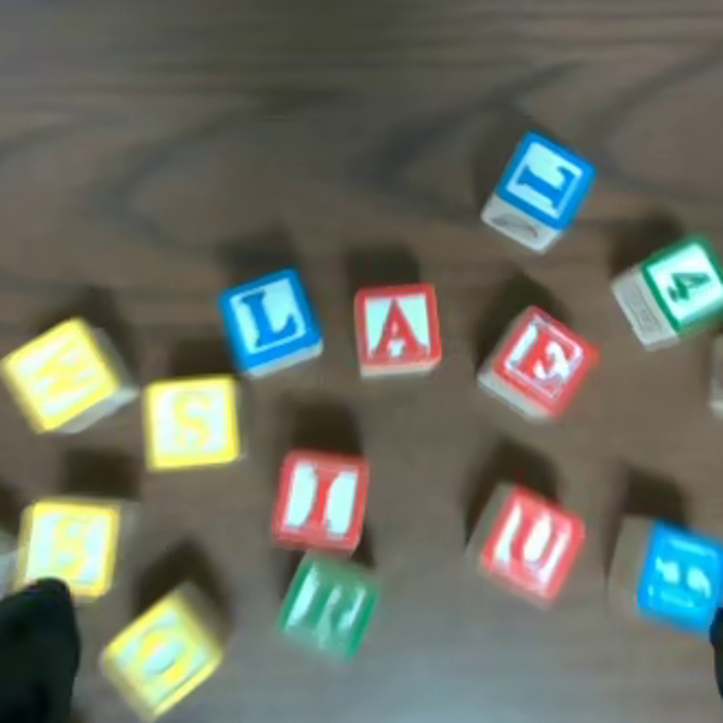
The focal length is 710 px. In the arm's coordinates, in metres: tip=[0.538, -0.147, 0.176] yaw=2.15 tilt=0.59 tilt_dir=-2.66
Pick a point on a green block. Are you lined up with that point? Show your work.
Green block: at (333, 593)
Where the gripper would land: (354, 525)
Gap right in the picture: about -0.007 m
Gap up in the picture: about -0.023 m
Picture right, in the arm's axes = (cos(yaw), sin(yaw)) = (cos(2.15), sin(2.15)) = (-0.547, 0.837)
Picture up, in the arm's axes = (-sin(yaw), cos(yaw)) = (-0.837, -0.547)
Move = gap right * picture right + gap up * picture up = -0.007 * (-0.547, 0.837) + (-0.023) * (-0.837, -0.547) = (0.023, 0.007) m
New position = tip + move = (0.538, -0.147) + (0.023, 0.007) = (0.561, -0.140) m
Distance to move = sqrt(0.023^2 + 0.007^2) = 0.024 m
Lined up (within 0.02 m)? 0.024 >= 0.02, so no
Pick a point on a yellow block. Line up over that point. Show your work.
Yellow block: at (193, 405)
Where the gripper would land: (354, 525)
Gap right in the picture: about -0.058 m
Gap up in the picture: about 0.041 m
Picture right, in the arm's axes = (cos(yaw), sin(yaw)) = (cos(2.15), sin(2.15)) = (-0.547, 0.837)
Picture up, in the arm's axes = (-sin(yaw), cos(yaw)) = (-0.837, -0.547)
Move = gap right * picture right + gap up * picture up = -0.058 * (-0.547, 0.837) + 0.041 * (-0.837, -0.547) = (-0.003, -0.071) m
New position = tip + move = (0.538, -0.147) + (-0.003, -0.071) = (0.535, -0.218) m
Distance to move = sqrt((-0.003)^2 + (-0.071)^2) = 0.071 m
Already lined up (within 0.02 m)? 0.071 >= 0.02, so no
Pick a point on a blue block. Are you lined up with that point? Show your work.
Blue block: at (269, 324)
Where the gripper would land: (354, 525)
Gap right in the picture: about -0.031 m
Gap up in the picture: about 0.071 m
Picture right, in the arm's axes = (cos(yaw), sin(yaw)) = (cos(2.15), sin(2.15)) = (-0.547, 0.837)
Picture up, in the arm's axes = (-sin(yaw), cos(yaw)) = (-0.837, -0.547)
Move = gap right * picture right + gap up * picture up = -0.031 * (-0.547, 0.837) + 0.071 * (-0.837, -0.547) = (-0.042, -0.065) m
New position = tip + move = (0.538, -0.147) + (-0.042, -0.065) = (0.496, -0.212) m
Distance to move = sqrt((-0.042)^2 + (-0.065)^2) = 0.077 m
Lined up (within 0.02 m)? 0.077 >= 0.02, so no
